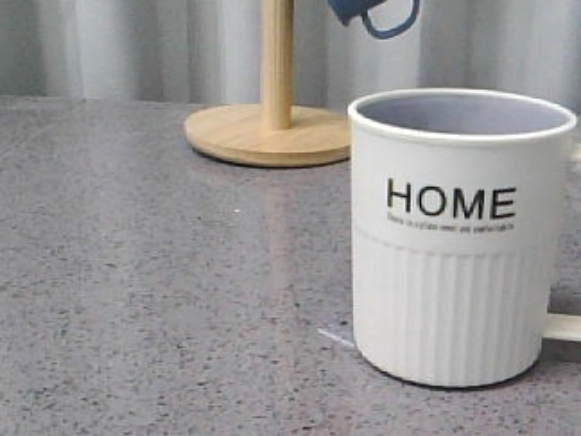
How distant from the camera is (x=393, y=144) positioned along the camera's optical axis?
0.298 m

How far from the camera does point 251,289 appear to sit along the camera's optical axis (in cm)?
41.0

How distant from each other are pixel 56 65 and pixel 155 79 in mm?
81

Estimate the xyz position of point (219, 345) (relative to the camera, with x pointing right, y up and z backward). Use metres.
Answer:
(-0.028, -0.051, -0.359)

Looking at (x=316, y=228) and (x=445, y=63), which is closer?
(x=316, y=228)

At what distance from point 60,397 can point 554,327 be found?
188 millimetres

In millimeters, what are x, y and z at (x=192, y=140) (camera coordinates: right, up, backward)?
(-65, 52, -619)

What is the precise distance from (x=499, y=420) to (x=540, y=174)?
88 mm

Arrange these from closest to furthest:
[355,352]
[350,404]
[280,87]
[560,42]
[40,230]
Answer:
[350,404], [355,352], [40,230], [280,87], [560,42]

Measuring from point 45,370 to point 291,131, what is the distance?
33.1cm

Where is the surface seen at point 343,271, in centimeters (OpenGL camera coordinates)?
(2.6, -2.6, -43.1)

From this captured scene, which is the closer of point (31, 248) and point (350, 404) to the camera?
point (350, 404)

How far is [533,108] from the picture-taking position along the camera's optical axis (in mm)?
343

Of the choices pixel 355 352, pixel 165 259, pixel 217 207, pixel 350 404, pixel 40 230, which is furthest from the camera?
pixel 217 207

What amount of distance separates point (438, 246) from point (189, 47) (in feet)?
1.719

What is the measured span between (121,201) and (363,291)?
23.3cm

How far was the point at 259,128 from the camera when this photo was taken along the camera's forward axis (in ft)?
2.109

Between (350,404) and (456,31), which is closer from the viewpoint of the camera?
(350,404)

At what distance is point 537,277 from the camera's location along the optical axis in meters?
0.316

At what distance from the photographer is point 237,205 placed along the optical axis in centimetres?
52.2

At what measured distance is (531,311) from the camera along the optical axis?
1.053ft

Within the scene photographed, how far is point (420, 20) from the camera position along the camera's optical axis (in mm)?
764

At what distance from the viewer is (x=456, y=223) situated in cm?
29.8
